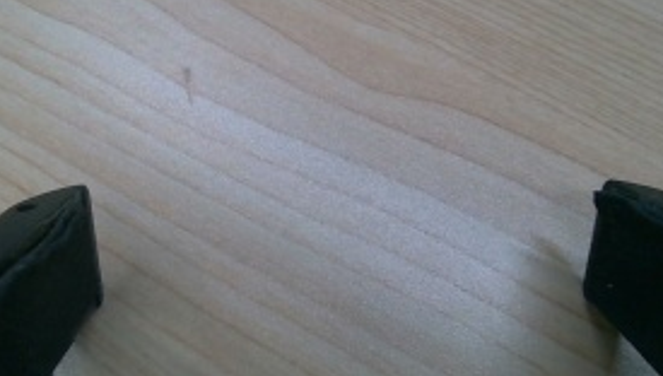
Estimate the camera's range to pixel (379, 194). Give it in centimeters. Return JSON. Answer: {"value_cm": 10.8}
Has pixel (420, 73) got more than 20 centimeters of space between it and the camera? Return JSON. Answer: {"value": false}
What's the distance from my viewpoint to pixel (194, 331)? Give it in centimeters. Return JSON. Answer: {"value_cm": 9.4}
